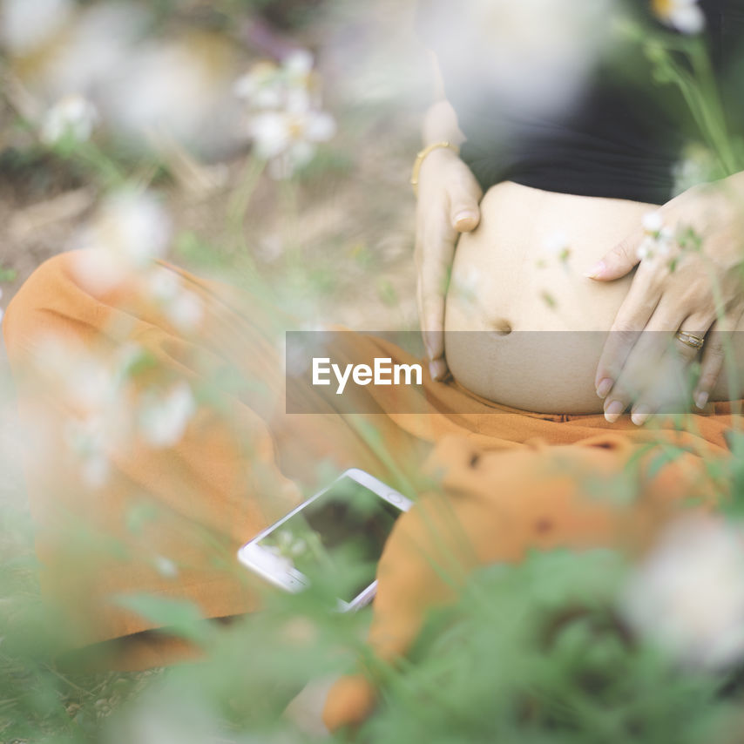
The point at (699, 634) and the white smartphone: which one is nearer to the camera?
the point at (699, 634)
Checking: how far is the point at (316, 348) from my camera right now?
80.3 centimetres
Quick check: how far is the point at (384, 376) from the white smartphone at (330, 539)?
19.3 centimetres
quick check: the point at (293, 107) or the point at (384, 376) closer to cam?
the point at (293, 107)
